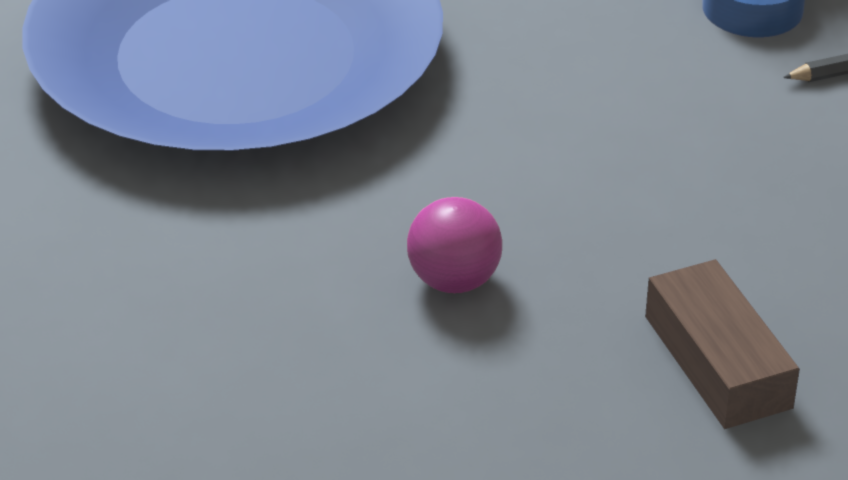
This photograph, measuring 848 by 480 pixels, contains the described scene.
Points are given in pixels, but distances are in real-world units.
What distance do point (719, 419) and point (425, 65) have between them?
0.778 ft

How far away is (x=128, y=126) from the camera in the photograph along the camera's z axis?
3.117 ft

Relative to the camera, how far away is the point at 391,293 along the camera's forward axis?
893 millimetres

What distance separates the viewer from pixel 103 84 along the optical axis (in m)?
0.99

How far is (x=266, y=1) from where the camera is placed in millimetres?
1049

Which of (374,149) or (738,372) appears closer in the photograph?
(738,372)

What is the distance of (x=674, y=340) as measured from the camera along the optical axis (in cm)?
85.7

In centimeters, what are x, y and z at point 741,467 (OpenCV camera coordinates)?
(12.2, 8.7, 81.7)

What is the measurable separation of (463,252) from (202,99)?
18.4 cm

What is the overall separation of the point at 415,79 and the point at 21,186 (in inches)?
7.20

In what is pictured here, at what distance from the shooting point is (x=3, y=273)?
0.90 meters

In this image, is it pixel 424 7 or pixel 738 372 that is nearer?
pixel 738 372

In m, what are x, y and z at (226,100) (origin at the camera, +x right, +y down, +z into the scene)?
(-0.091, -0.065, 0.988)

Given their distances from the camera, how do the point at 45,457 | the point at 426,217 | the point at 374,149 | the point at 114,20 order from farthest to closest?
the point at 114,20 → the point at 374,149 → the point at 426,217 → the point at 45,457

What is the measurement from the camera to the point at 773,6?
1021 millimetres

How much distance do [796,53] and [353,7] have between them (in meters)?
0.21

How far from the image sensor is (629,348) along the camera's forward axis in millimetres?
867

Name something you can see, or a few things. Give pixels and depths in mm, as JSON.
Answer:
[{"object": "ball", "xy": [454, 245], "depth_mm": 866}]
